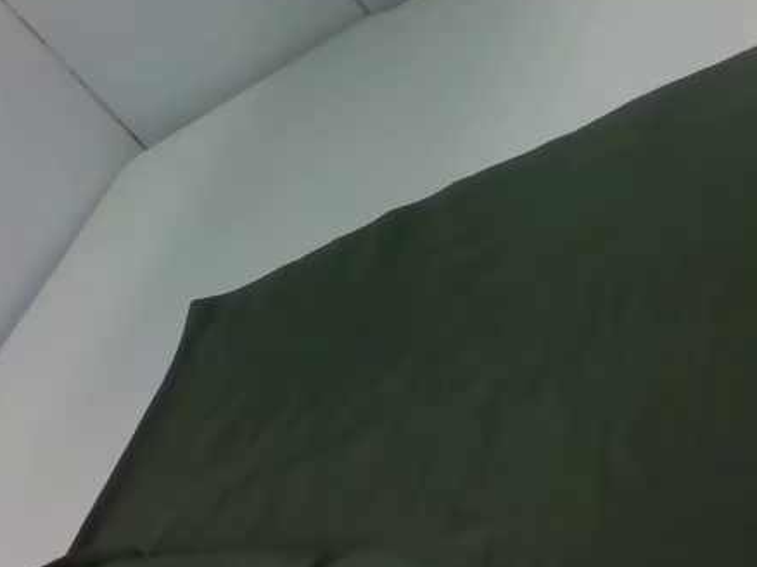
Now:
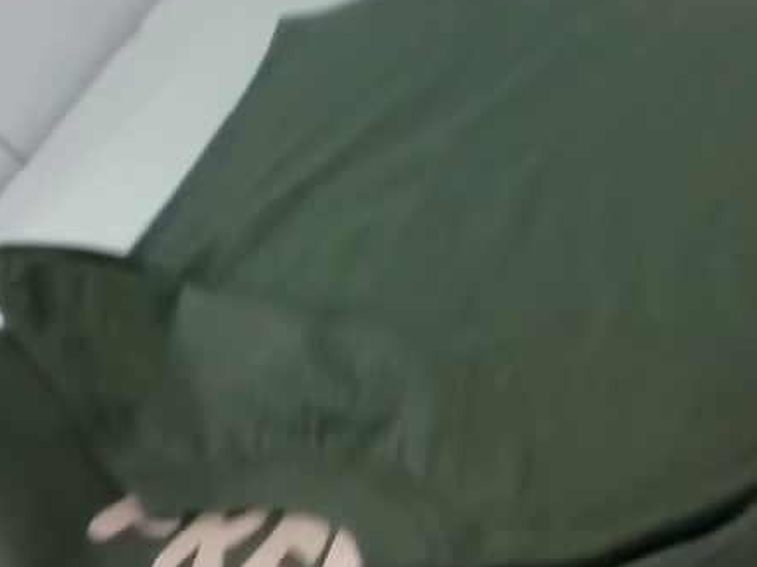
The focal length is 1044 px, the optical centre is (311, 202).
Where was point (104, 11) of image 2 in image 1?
out of view
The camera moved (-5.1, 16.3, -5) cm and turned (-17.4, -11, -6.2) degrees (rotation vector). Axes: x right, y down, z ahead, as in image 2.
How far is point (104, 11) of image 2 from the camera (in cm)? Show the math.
Match in image 1: out of view, so can't triangulate
Estimated depth ≈ 104.1 cm
